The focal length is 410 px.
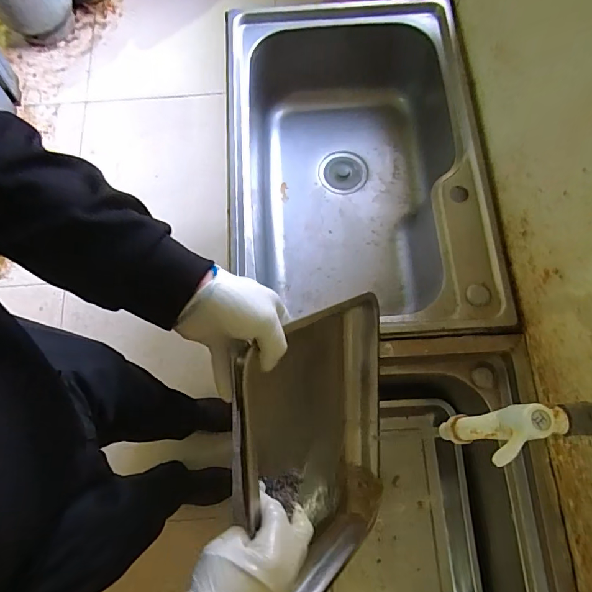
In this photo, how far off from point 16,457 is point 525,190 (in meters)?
0.68

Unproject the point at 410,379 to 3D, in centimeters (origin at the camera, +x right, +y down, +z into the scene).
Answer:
(19.0, 13.8, 66.9)

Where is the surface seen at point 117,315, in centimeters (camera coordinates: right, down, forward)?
(-54.5, 6.2, 129.0)

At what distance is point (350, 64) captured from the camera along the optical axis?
3.038 ft

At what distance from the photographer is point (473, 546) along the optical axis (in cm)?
68.8

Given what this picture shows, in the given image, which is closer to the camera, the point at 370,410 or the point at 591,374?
the point at 591,374

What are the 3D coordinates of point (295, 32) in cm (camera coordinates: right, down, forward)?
(0.0, -53.5, 87.7)

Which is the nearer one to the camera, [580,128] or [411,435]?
[580,128]

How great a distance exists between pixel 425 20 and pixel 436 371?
0.70 meters

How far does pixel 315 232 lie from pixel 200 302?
58.5cm

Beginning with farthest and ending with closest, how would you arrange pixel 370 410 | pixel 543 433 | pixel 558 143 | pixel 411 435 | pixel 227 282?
pixel 411 435 > pixel 370 410 > pixel 558 143 > pixel 227 282 > pixel 543 433

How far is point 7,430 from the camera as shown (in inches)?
11.62

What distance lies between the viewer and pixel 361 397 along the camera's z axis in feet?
2.09

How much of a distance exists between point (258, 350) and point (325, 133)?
28.96 inches

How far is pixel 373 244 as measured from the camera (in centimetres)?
88.0

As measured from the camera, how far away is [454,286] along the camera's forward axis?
0.66m

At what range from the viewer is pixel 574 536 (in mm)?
508

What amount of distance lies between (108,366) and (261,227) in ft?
1.31

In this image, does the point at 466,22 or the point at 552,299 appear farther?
the point at 466,22

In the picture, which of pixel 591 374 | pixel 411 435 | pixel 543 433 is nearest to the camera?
pixel 543 433

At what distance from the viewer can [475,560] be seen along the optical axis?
680 mm

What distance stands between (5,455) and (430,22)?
98.7 cm

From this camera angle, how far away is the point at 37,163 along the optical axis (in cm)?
33.1
